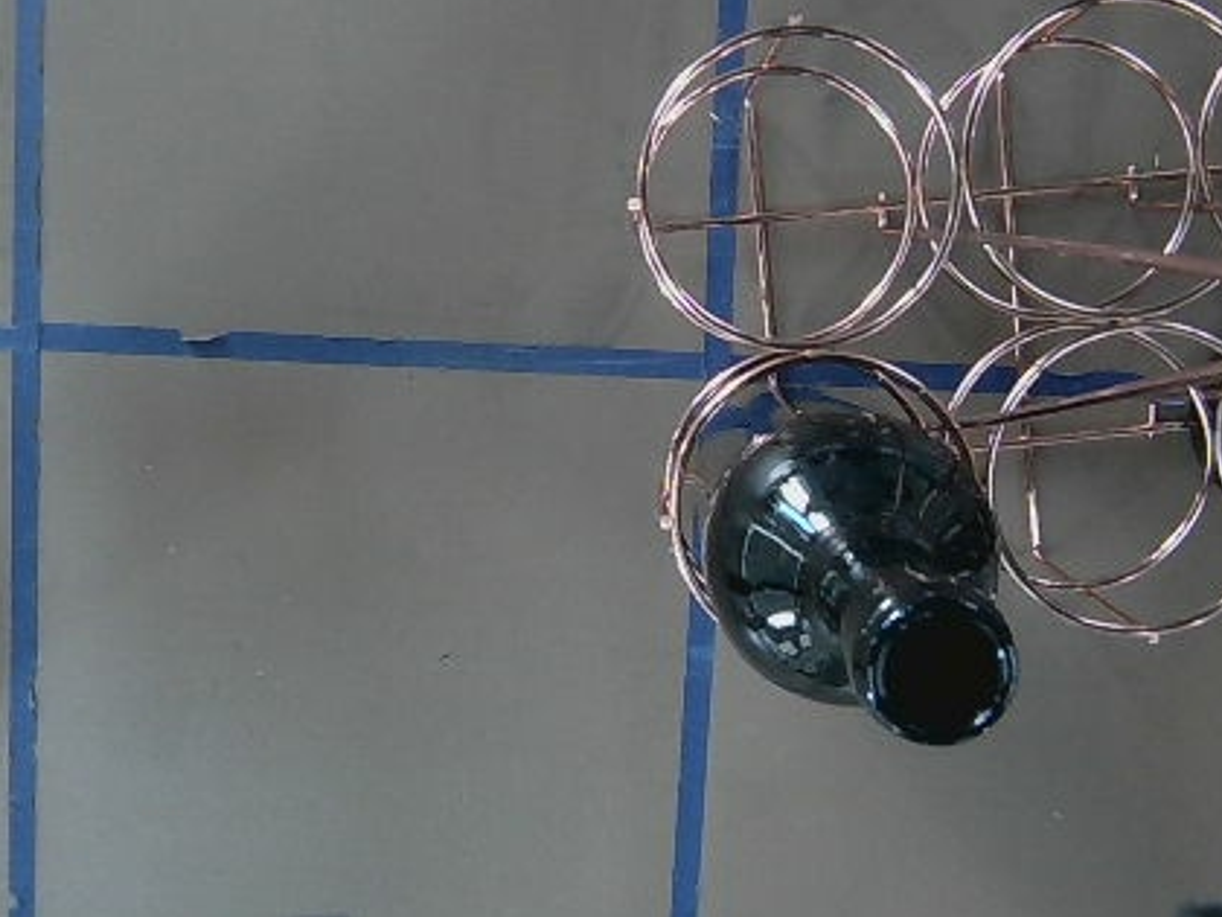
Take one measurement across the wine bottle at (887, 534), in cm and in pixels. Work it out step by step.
Real size ≈ 6.8 cm
Endpoints: (820, 699), (928, 438)
Apparent size = √((928 - 820)² + (699 - 438)²) = 282 px
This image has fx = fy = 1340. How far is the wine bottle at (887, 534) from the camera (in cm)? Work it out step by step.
Depth = focal length × real size / apparent size = 1340 × 6.8 / 282 = 32.3 cm
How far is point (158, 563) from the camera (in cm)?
48.4
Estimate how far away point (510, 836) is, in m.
0.495
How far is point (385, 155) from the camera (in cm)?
47.1
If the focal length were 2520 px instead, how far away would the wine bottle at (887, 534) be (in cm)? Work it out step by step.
Depth = focal length × real size / apparent size = 2520 × 6.8 / 282 = 60.8 cm
